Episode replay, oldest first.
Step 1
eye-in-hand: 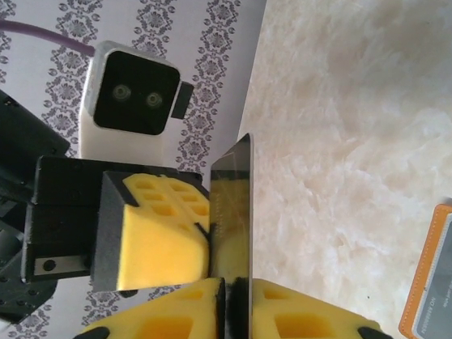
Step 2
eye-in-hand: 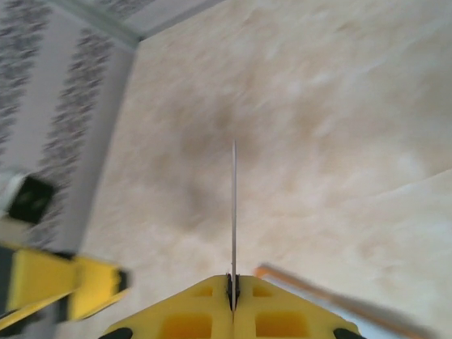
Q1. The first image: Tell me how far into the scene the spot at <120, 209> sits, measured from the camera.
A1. 13.1 centimetres from the camera.

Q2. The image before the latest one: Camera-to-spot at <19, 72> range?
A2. 58.1 centimetres.

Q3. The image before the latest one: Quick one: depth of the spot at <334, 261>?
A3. Close to 33.0 centimetres.

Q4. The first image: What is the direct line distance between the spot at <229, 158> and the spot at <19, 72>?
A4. Around 63.3 centimetres, point to point.

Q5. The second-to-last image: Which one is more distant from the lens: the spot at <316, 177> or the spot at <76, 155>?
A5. It's the spot at <76, 155>.

